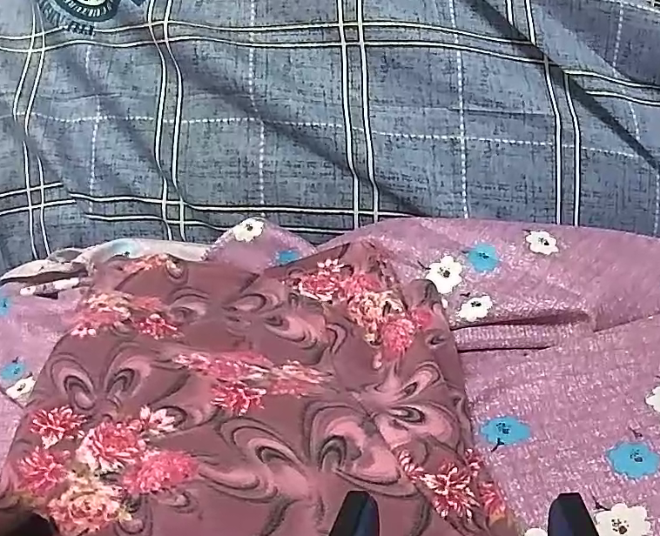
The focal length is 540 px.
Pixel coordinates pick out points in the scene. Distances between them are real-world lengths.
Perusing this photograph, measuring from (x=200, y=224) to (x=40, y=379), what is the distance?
209 millimetres

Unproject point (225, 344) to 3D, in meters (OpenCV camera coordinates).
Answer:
(-0.053, 0.036, 0.264)

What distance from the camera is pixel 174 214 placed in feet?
1.35

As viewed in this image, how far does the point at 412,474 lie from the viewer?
180 millimetres

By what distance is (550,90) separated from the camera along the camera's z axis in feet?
1.19

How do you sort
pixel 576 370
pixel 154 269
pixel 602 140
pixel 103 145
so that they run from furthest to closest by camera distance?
pixel 103 145 → pixel 602 140 → pixel 154 269 → pixel 576 370

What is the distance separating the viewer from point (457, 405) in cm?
23.7

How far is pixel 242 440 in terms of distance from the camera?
0.20 m

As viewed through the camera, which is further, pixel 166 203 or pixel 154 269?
pixel 166 203

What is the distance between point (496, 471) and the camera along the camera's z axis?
22.0 cm

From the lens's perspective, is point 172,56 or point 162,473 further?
point 172,56

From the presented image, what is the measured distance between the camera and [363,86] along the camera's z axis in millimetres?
386

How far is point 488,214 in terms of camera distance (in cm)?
38.7

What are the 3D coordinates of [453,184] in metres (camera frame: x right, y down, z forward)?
(0.089, -0.063, 0.387)

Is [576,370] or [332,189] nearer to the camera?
[576,370]

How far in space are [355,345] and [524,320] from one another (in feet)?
0.34

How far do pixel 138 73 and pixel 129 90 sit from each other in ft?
0.05

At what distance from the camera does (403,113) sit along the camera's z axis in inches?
15.25

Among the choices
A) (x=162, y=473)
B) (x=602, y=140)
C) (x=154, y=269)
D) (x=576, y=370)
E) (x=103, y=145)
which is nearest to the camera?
(x=162, y=473)

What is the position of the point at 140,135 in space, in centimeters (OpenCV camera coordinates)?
(-15.5, -10.9, 40.4)

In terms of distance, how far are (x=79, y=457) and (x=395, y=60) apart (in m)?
0.33

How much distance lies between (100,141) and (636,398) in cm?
43.0

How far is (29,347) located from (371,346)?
267mm
